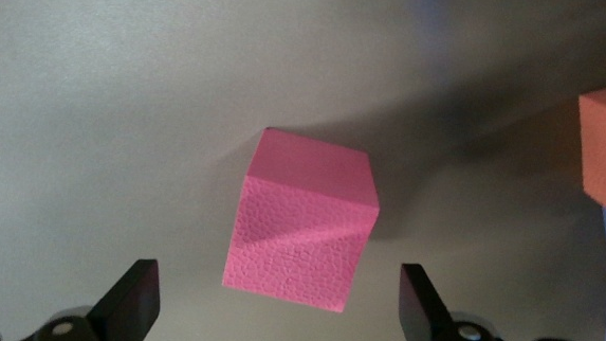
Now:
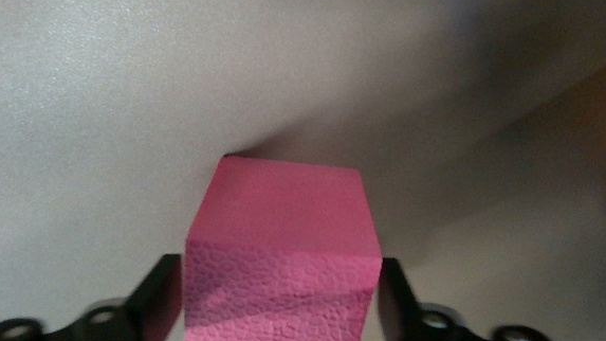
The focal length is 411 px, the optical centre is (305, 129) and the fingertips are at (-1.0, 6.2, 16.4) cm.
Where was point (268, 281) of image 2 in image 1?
[297, 214]
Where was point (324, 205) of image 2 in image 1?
[340, 170]
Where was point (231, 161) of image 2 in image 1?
[273, 132]
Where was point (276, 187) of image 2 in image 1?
[306, 155]
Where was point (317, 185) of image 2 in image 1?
[336, 157]
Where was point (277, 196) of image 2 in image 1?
[307, 160]
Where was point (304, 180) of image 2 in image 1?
[326, 152]
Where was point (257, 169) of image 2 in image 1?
[293, 140]
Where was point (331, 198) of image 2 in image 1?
[345, 168]
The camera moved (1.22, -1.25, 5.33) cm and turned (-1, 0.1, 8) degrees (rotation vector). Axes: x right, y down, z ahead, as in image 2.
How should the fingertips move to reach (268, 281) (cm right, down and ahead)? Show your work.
Match in image 1: (297, 214)
Lens distortion: small
With the camera's turn undone = (297, 214) rotated by (1, -0.1, -8) degrees = (308, 207)
Parallax in y = 207 - 281 = -74 px
Pixels from centre = 207 - 129 = 78 px
Depth = (focal length * move down - pixels from centre * move ahead) / parallax = (411 * (-1.25) - 78 * 5.33) / (-74) = (-513.75 - 415.74) / (-74) = -929.49 / (-74) = 12.6 cm
Right of the camera = (x - centre x) * depth / focal length = (268 - 305) * 12.6 / 411 = -1.1 cm
Down from the camera = (y - centre y) * depth / focal length = (281 - 129) * 12.6 / 411 = 4.7 cm
Offset = (right, down, depth) - fingertips = (-1.1, 4.7, 12.6) - (-1.0, 6.2, 16.4) = (-0.1, -1.5, -3.8) cm
If I closed now, would that point be between the fingertips? no
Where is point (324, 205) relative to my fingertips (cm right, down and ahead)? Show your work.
Match in image 1: (340, 170)
Lens distortion: small
With the camera's turn undone = (340, 170) rotated by (1, -0.1, -8) degrees = (344, 158)
Parallax in y = 158 - 205 = -47 px
Pixels from centre = 158 - 129 = 29 px
Depth = (focal length * move down - pixels from centre * move ahead) / parallax = (411 * (-1.25) - 29 * 5.33) / (-47) = (-513.75 - 154.57) / (-47) = -668.32 / (-47) = 14.2 cm
Right of the camera = (x - centre x) * depth / focal length = (324 - 305) * 14.2 / 411 = 0.7 cm
Down from the camera = (y - centre y) * depth / focal length = (205 - 129) * 14.2 / 411 = 2.6 cm
Offset = (right, down, depth) - fingertips = (0.7, 2.6, 14.2) - (-1.0, 6.2, 16.4) = (1.7, -3.6, -2.2) cm
If I closed now, would that point be between the fingertips? no
